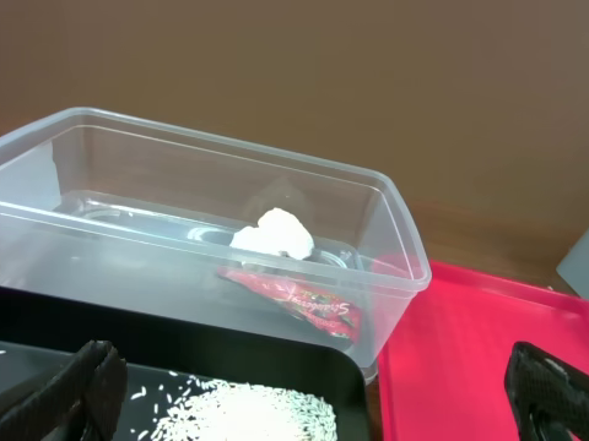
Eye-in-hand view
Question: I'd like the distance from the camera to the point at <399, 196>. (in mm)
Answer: 359

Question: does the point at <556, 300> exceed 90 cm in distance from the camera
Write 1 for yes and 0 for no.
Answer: 0

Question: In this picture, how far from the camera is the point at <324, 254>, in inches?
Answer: 17.1

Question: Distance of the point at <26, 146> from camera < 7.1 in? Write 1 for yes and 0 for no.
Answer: 0

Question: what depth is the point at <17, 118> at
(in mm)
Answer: 582

